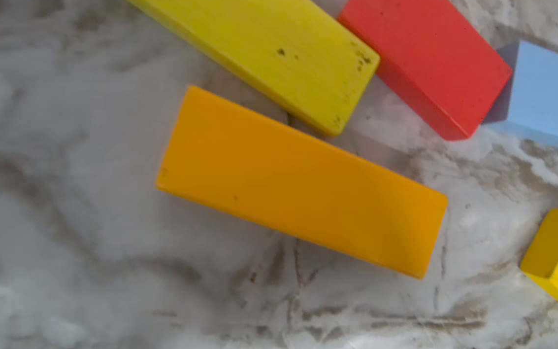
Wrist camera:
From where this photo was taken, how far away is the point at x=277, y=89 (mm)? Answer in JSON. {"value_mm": 104}
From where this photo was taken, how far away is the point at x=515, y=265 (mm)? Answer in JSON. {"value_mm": 132}
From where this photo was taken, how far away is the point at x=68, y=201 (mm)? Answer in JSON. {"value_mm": 112}
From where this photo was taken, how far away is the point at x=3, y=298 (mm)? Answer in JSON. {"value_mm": 110}
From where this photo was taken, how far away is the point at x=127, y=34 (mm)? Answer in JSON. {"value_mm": 113}
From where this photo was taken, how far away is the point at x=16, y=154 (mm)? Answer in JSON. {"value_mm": 110}
